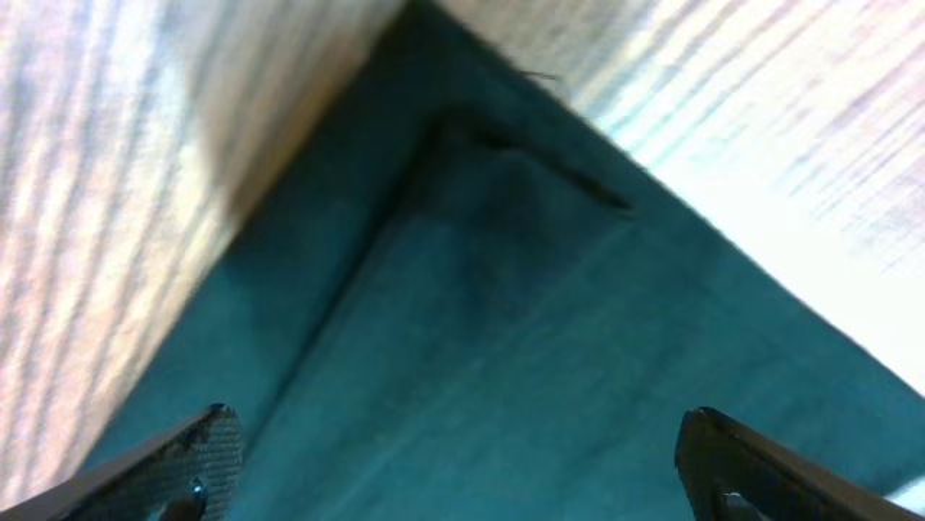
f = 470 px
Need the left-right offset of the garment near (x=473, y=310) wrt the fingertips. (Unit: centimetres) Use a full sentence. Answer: Measured sideways from the fingers, the position of the garment is 0.5 centimetres to the right.
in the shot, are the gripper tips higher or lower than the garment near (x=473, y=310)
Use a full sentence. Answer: The gripper tips are lower in the shot.
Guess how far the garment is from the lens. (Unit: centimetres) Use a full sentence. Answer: The photo places the garment at a depth of 16.8 centimetres.
